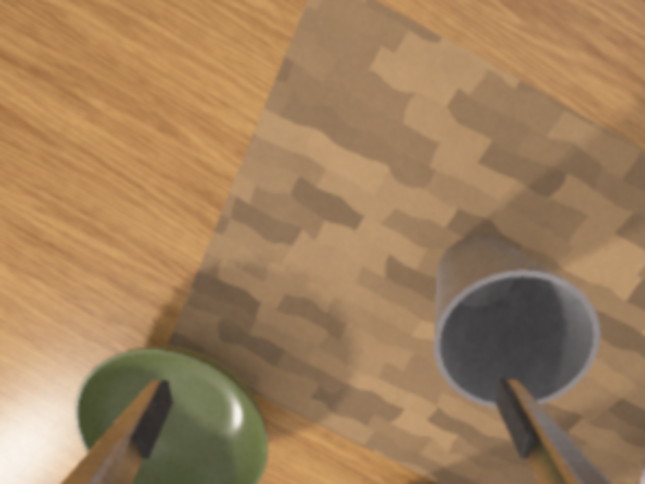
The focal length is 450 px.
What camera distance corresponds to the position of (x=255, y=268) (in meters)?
0.348

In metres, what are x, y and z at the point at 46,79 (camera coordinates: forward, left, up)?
(0.327, 0.193, 0.112)

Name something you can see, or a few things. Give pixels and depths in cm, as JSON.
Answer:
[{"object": "cup", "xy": [509, 324], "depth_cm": 29.8}, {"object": "bowl", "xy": [196, 432], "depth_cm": 39.9}]

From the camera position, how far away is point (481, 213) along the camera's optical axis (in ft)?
1.029

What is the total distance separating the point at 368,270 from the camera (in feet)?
1.104

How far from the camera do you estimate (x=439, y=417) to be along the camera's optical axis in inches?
14.42

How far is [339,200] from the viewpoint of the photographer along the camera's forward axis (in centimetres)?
32.4

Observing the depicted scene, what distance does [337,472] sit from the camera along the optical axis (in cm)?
39.8

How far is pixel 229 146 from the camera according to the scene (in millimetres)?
324

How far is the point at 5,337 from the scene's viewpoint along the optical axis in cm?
40.0

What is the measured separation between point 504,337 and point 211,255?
221 mm

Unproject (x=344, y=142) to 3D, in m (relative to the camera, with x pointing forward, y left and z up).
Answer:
(0.312, -0.015, 0.066)
